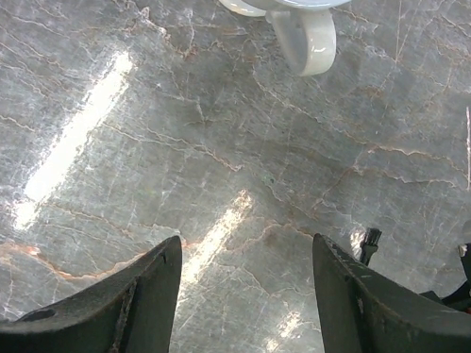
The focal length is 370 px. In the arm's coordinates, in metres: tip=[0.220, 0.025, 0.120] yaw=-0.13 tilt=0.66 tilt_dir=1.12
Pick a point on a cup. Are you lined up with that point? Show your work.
Cup: at (294, 0)
Where the gripper would land if lowered straight down: (209, 186)
Error right in the picture: about 0.024 m
Error up in the picture: about 0.095 m
Picture right, in the arm's axes = (cos(yaw), sin(yaw)) = (cos(-0.13), sin(-0.13)) = (0.992, -0.130)
Picture up, in the arm's axes = (-sin(yaw), cos(yaw)) = (0.130, 0.992)
Move = error right * picture right + error up * picture up = 0.024 * (0.992, -0.130) + 0.095 * (0.130, 0.992) = (0.036, 0.091) m
Target = tip + move = (0.220, 0.025) + (0.036, 0.091) = (0.256, 0.116) m
Length of the move = sqrt(0.036^2 + 0.091^2) = 0.098 m
Lined up (within 0.02 m)? 0.098 >= 0.02, so no
